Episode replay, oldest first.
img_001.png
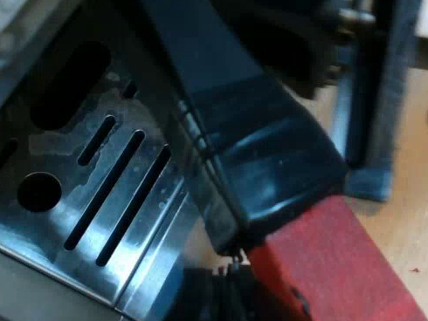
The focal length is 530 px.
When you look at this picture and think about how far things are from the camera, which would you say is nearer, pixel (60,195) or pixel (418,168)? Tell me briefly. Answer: The nearer one is pixel (60,195).
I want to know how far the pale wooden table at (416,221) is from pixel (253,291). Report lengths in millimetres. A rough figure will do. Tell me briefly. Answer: Somewhere around 246 mm.
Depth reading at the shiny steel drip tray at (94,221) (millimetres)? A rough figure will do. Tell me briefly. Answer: It's about 230 mm away.
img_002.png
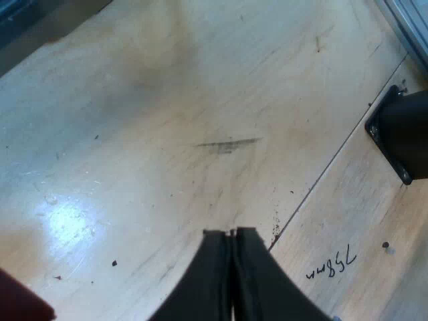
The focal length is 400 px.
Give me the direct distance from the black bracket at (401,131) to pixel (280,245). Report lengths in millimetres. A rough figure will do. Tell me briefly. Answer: Best guess: 183 mm.
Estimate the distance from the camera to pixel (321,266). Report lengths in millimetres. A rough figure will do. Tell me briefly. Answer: 398 mm or so.
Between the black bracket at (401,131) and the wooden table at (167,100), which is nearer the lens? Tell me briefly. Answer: Looks like the wooden table.
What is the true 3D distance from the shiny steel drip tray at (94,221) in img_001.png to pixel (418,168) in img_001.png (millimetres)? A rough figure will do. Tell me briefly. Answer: Roughly 208 mm.
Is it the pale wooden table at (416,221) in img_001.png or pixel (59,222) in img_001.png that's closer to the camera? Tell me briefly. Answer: Pixel (59,222) in img_001.png, by the look of it.
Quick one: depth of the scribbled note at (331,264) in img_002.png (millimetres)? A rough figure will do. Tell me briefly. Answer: I'd estimate 405 mm.
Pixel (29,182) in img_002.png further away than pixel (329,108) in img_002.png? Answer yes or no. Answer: no
